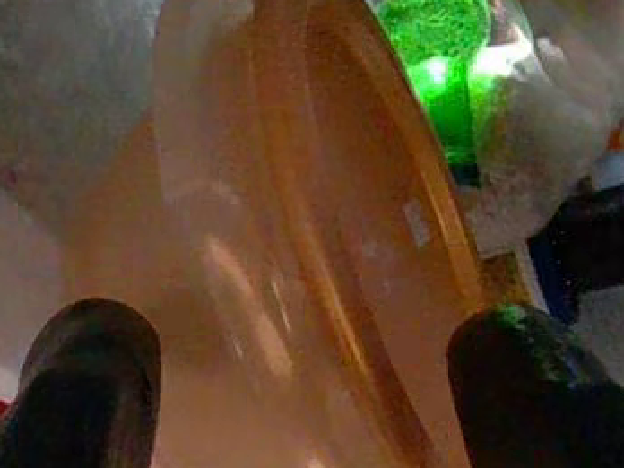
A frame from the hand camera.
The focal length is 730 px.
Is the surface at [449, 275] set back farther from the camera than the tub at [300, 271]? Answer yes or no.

yes

